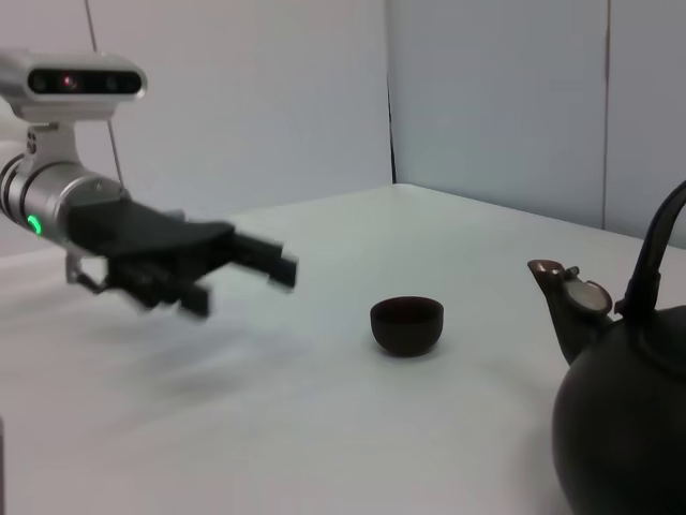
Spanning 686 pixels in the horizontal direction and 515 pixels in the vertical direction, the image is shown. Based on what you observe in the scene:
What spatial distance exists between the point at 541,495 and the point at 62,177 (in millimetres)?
354

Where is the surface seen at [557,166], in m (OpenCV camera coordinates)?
(0.234, -0.104, 0.736)

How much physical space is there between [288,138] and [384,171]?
6.60 inches

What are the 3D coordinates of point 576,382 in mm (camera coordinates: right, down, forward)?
(86, 47, 249)

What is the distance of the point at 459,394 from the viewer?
38.8cm

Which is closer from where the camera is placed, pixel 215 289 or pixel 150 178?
pixel 215 289

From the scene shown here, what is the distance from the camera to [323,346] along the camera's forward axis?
0.468 meters

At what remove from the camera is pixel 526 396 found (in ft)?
1.251

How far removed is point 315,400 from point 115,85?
0.781 ft

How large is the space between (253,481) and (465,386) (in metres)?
0.142

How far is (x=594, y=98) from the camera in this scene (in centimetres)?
67.4

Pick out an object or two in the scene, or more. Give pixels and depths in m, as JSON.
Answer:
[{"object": "teacup", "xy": [407, 325], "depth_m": 0.424}, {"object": "teapot", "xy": [622, 429], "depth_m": 0.216}]

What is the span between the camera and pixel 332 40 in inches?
35.87

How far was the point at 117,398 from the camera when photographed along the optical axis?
1.363 ft

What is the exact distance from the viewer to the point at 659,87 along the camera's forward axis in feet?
1.994

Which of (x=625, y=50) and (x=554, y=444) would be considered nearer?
(x=554, y=444)

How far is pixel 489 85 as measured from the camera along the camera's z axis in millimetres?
800

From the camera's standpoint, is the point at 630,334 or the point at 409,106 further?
the point at 409,106
